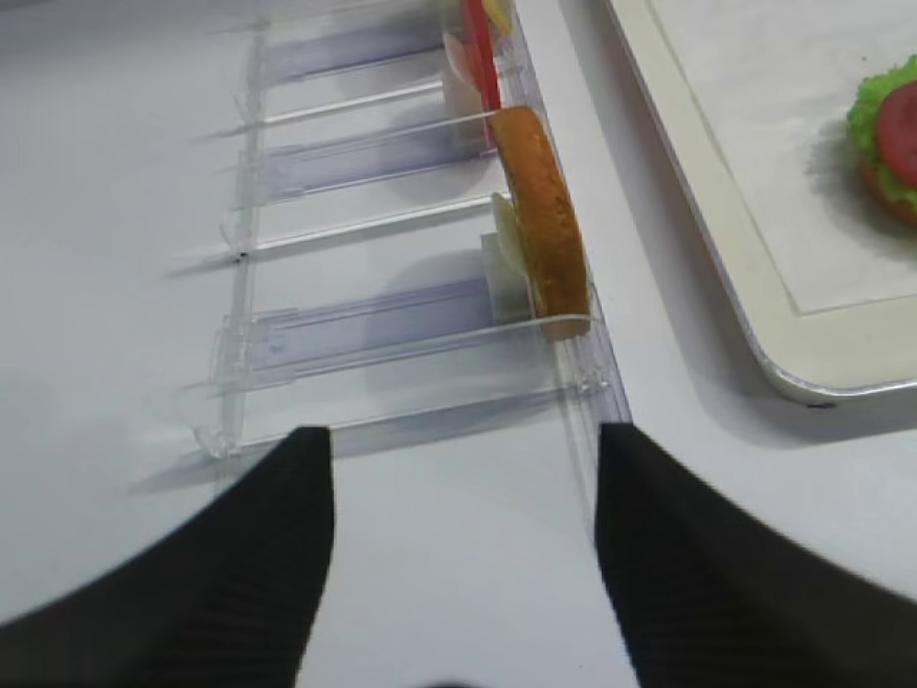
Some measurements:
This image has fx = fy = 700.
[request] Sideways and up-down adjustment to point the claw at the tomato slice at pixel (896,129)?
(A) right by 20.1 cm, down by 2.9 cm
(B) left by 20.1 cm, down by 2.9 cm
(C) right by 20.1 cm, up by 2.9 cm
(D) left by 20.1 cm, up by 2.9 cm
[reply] C
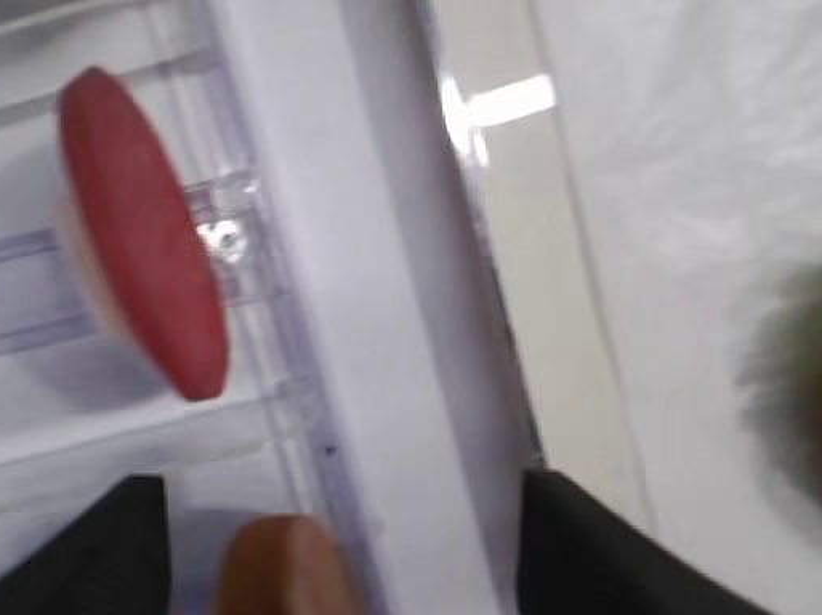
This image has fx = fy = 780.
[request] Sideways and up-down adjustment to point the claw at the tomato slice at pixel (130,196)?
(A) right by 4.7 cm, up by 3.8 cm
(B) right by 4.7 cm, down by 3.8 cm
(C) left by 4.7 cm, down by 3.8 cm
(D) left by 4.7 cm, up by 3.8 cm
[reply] D
